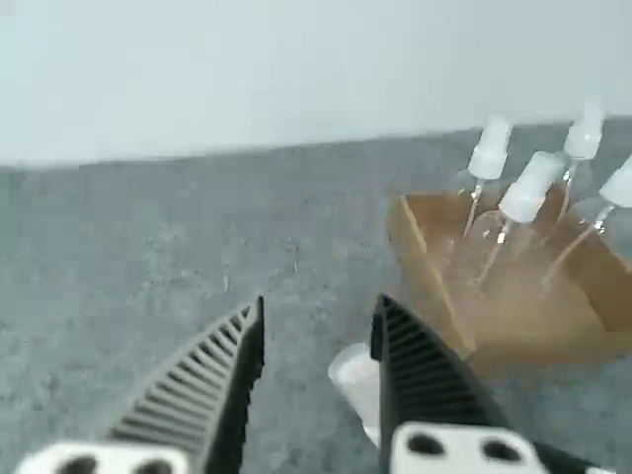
Measure the straight-line distance from pixel (x=247, y=316) to pixel (x=17, y=170). I need it in millimetres. No need to be exact. Tell me briefly. -> Measured point to point, pixel (x=247, y=316) and pixel (x=17, y=170) are 443 millimetres apart.
which one is more distant pixel (x=439, y=22) or pixel (x=247, y=316)
Tell me briefly. -> Out of pixel (x=439, y=22) and pixel (x=247, y=316), the one further from the camera is pixel (x=439, y=22).
Estimate the camera's range to pixel (x=17, y=170). I need it in millimetres. No need to be exact. Tell me briefly. -> The depth of pixel (x=17, y=170) is 447 millimetres.
Which object lies further away from the lens, pixel (x=405, y=451) or pixel (x=295, y=171)? Tell me briefly. -> Of the pair pixel (x=405, y=451) and pixel (x=295, y=171), the one farther out is pixel (x=295, y=171).
